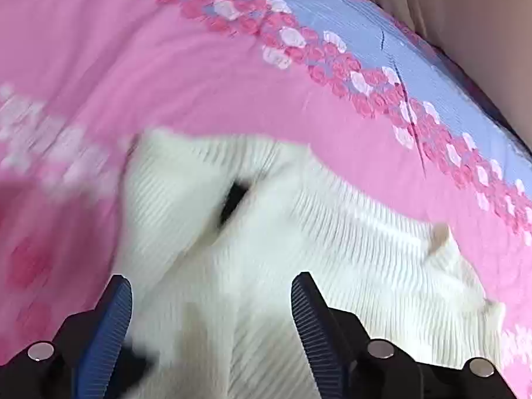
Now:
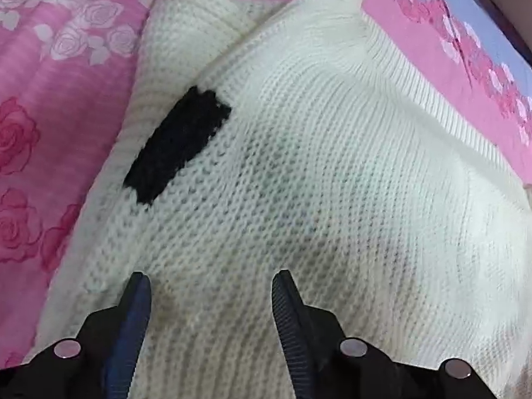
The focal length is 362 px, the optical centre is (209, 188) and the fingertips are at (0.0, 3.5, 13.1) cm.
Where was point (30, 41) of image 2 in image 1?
[40, 192]
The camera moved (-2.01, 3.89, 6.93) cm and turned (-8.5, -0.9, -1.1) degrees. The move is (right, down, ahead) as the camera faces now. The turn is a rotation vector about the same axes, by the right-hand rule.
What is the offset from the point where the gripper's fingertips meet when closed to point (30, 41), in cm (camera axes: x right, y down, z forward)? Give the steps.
Same point in image 1: (40, 192)
Lens distortion: too large to triangulate
Estimated depth ≈ 15.0 cm
Right of the camera ≈ -8.7 cm
Down from the camera ≈ -7.2 cm
From the fingertips = (right, down, depth) − fingertips = (-8.7, -7.2, 15.0) − (0.0, 3.5, 13.1) = (-8.7, -10.7, 1.9) cm
Is that point where the fingertips would close? no
